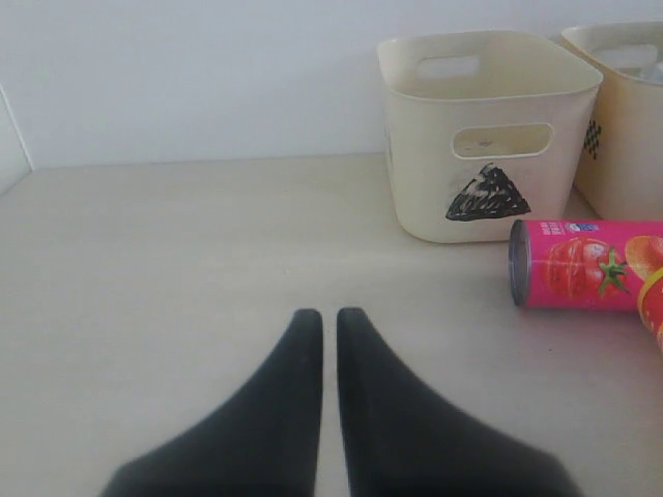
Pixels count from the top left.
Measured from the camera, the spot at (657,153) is 43 centimetres away.
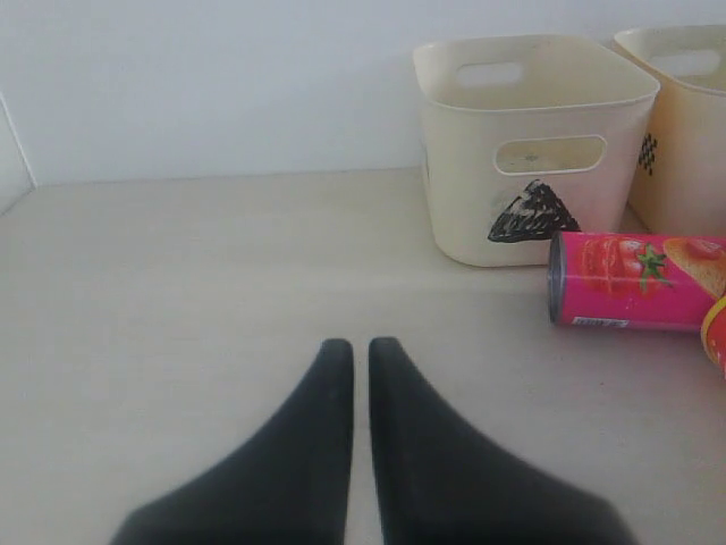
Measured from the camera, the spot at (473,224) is 46 centimetres away.
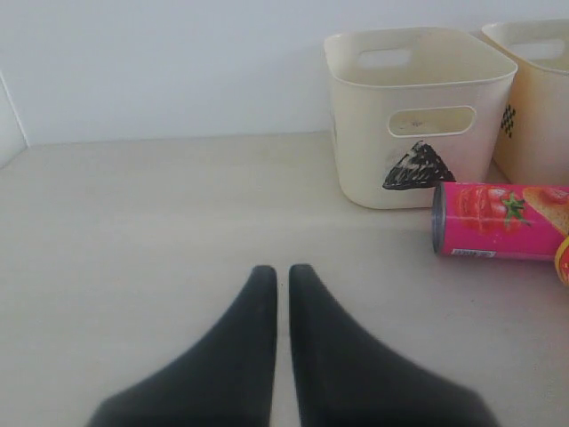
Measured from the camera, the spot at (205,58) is 64 centimetres away.
